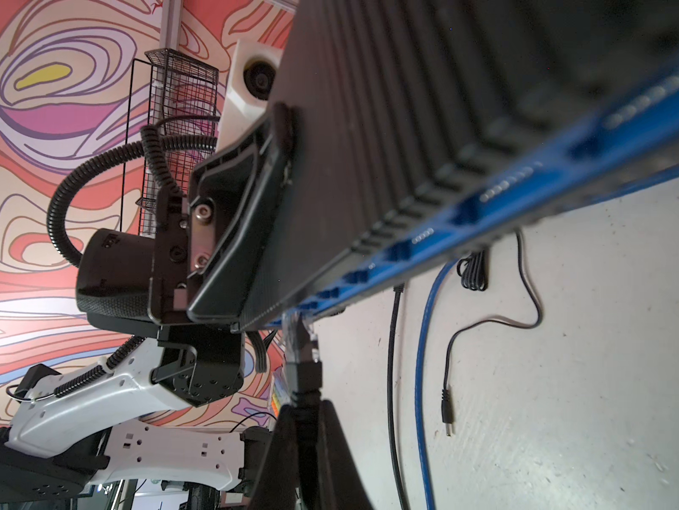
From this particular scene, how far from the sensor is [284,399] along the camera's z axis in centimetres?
67.3

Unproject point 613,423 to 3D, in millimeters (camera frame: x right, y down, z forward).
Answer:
(149, 87, 180)

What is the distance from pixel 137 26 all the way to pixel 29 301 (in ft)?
1.847

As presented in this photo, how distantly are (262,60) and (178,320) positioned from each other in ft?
0.440

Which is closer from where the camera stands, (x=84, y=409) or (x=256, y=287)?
(x=256, y=287)

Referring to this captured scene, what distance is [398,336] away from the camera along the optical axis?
0.358m

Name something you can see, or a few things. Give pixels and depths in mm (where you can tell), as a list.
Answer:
- barrel jack (447, 423): 273 mm
- plug (298, 345)

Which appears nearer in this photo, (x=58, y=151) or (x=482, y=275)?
(x=482, y=275)

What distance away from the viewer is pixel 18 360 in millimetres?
532

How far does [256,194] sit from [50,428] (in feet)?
1.103

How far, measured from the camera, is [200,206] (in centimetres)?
11.8

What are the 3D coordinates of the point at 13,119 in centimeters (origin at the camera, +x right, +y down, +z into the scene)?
(-59.6, -23.4, 44.6)

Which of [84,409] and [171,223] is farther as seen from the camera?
[84,409]

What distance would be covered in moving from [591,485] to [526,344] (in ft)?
0.249

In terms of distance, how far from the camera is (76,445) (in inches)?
10.90

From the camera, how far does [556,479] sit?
199 mm

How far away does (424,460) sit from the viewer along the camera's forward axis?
29.0cm

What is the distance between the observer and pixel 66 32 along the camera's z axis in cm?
44.9
